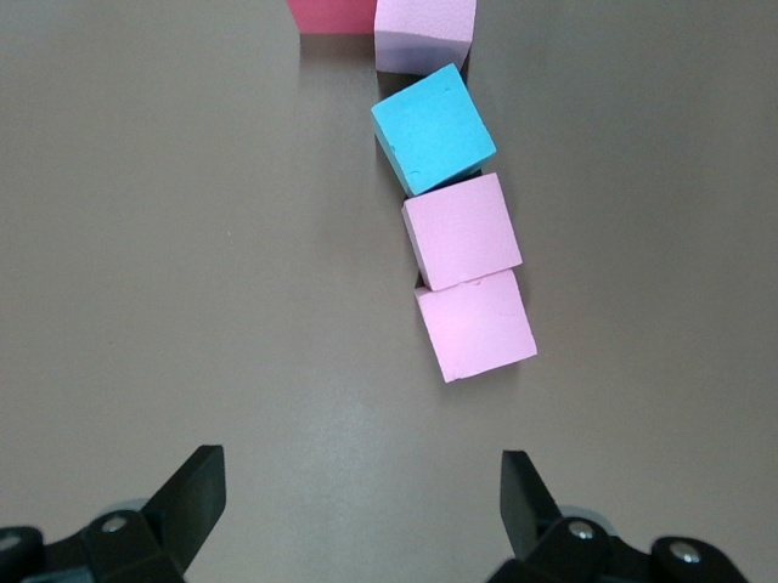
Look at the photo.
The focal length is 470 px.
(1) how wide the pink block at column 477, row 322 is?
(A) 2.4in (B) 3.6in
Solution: (A) 2.4in
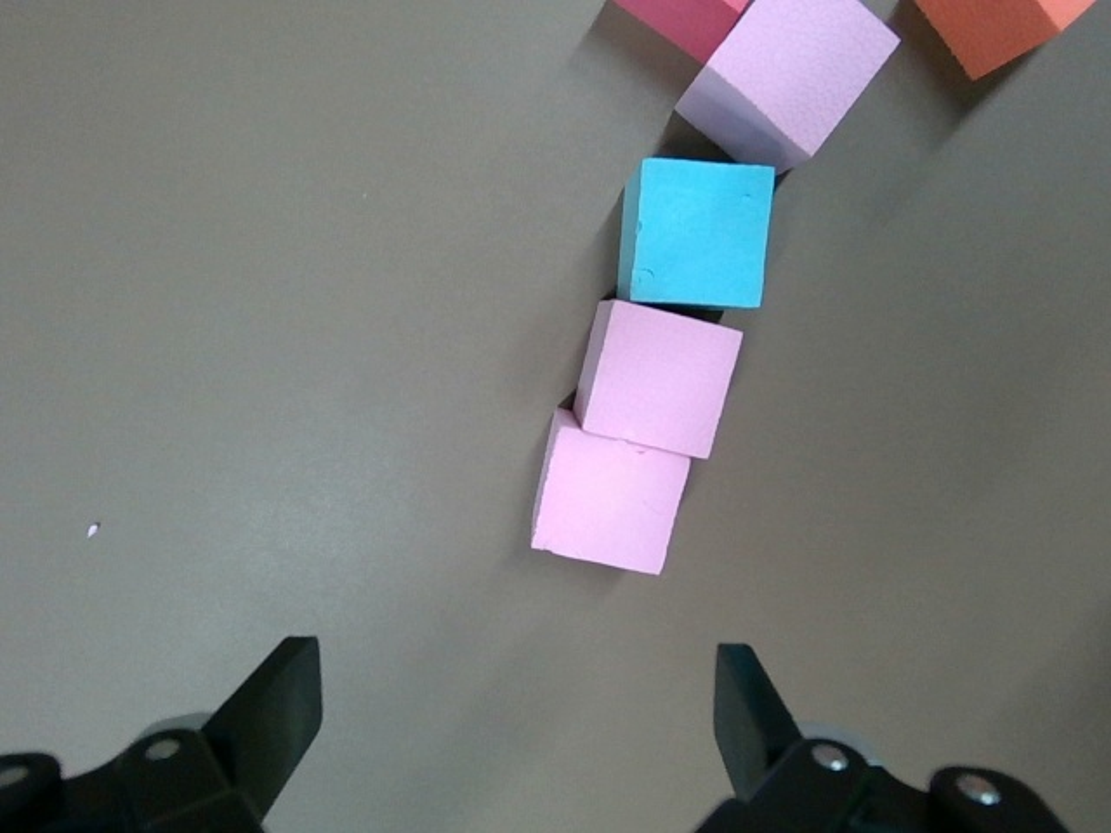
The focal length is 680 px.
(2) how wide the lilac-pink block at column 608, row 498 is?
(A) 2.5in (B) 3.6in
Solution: (A) 2.5in
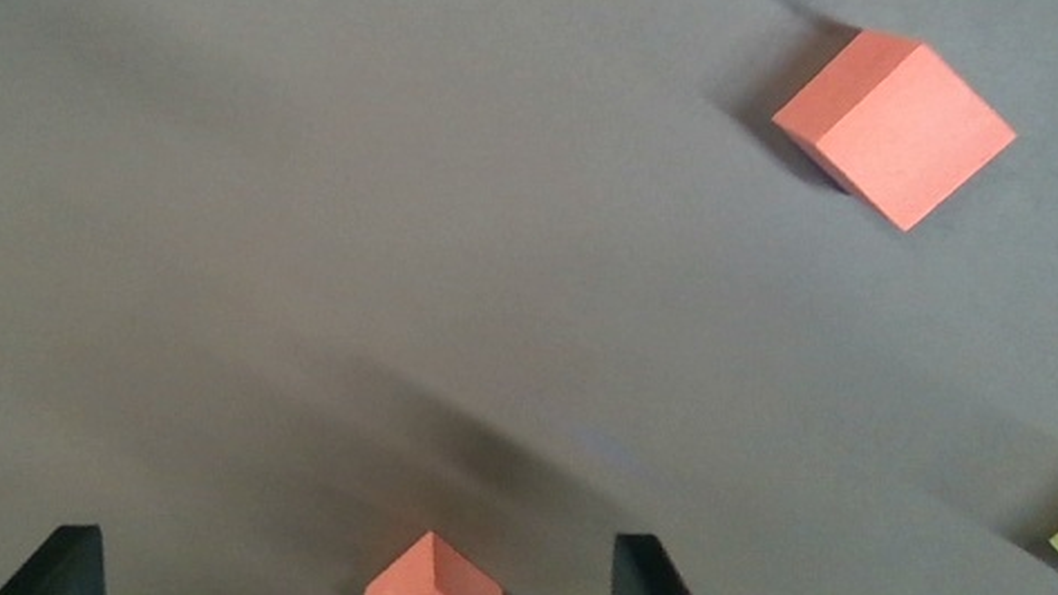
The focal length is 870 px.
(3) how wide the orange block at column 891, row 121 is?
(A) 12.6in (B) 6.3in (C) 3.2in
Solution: (C) 3.2in
